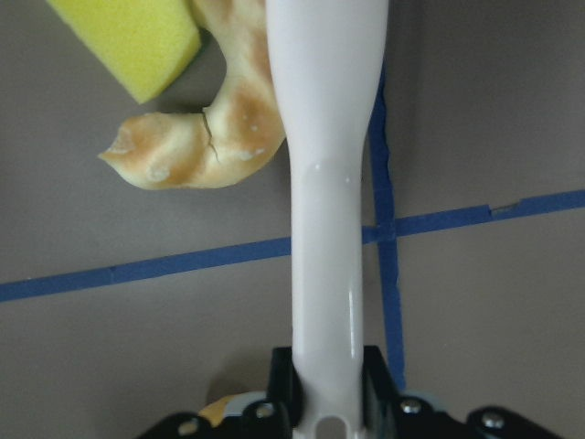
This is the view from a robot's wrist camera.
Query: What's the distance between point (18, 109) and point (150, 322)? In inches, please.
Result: 4.6 inches
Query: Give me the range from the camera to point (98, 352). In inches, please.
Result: 8.9 inches
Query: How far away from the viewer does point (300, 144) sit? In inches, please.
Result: 4.7 inches
